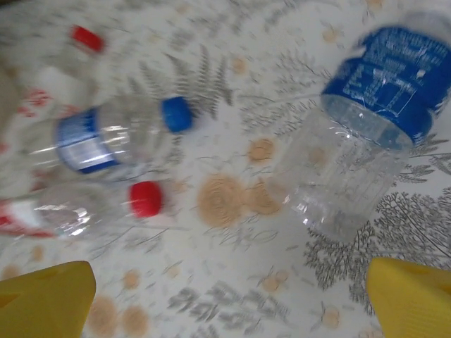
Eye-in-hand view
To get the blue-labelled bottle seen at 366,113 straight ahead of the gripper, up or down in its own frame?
In gripper coordinates, pointing straight at the blue-labelled bottle seen at 366,113 requires the gripper to move up.
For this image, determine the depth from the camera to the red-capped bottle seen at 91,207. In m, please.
The camera sees the red-capped bottle seen at 91,207 at a depth of 0.26 m.
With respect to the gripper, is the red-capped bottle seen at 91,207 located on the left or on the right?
With respect to the fingers, the red-capped bottle seen at 91,207 is located on the left.
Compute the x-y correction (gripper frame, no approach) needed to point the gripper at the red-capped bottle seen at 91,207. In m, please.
In the end effector's frame, pointing the fingers straight at the red-capped bottle seen at 91,207 calls for a shift of 0.13 m to the left and 0.07 m down.
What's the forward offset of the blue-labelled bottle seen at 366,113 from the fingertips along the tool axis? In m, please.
Counting only the direction the gripper points, the blue-labelled bottle seen at 366,113 is ahead of the jaw tips by 0.08 m.
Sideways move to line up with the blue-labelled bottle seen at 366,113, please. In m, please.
The lateral shift required before the jaws line up with the blue-labelled bottle seen at 366,113 is 0.08 m to the right.
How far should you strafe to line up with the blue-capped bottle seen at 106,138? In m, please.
The left/right displacement of the blue-capped bottle seen at 106,138 relative to the tool tip is 0.10 m to the left.
